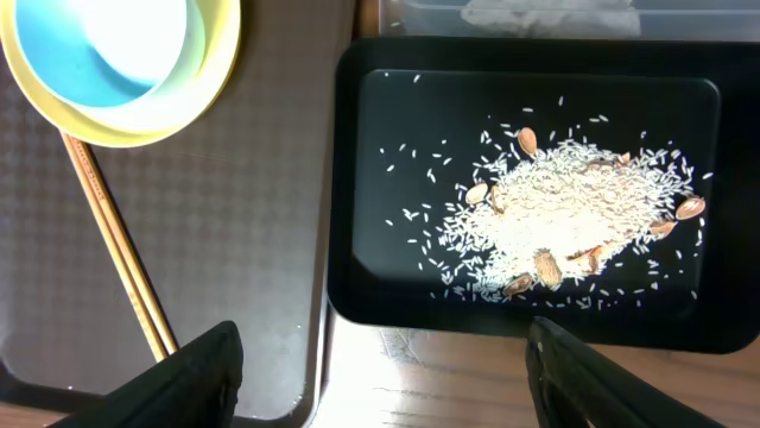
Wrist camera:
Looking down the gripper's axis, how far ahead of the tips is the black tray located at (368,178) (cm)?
About 19.9 cm, forward only.
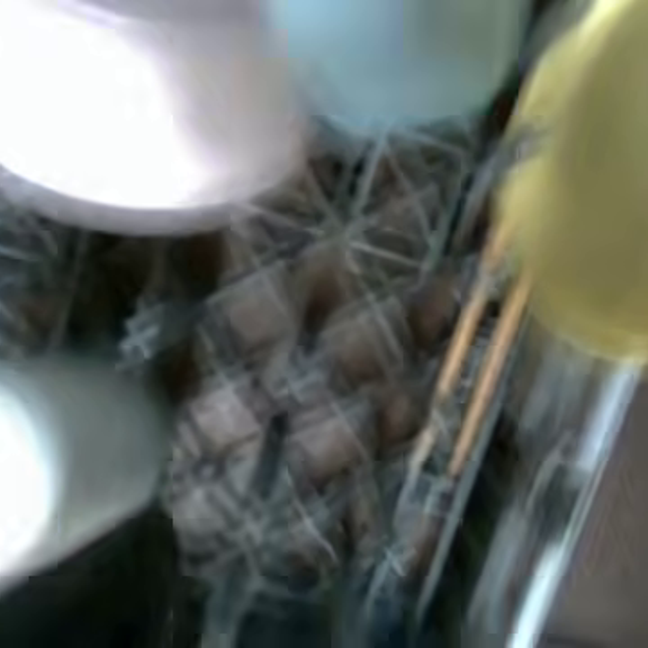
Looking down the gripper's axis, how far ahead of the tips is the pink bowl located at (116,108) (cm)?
About 10.1 cm, forward only.
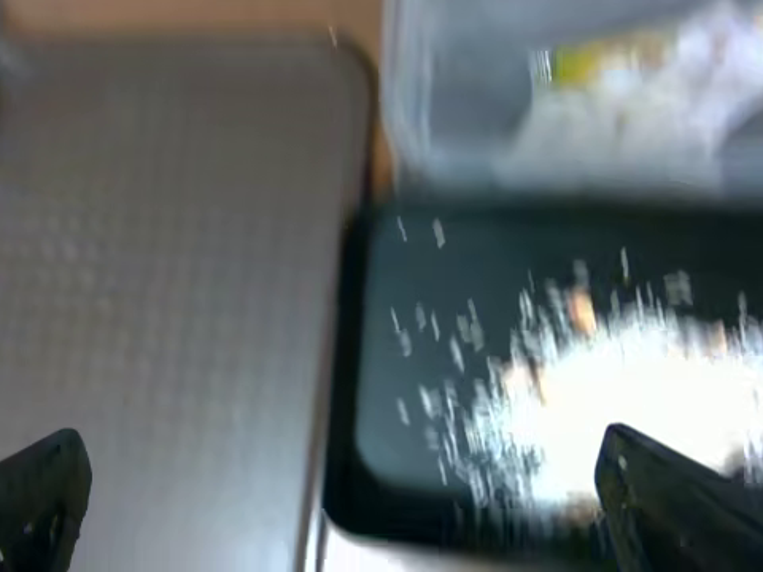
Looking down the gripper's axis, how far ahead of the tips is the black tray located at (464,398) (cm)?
About 17.0 cm, forward only.
